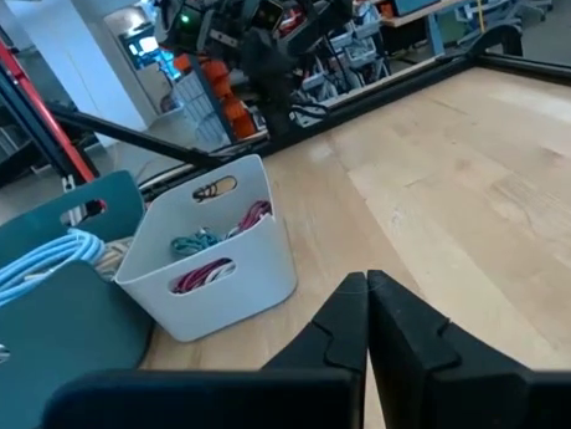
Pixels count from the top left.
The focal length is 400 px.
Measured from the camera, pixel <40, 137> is 644mm away.
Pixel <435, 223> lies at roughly 358mm from the camera.
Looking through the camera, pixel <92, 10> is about 4102mm away.
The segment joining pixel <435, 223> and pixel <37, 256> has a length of 419mm.
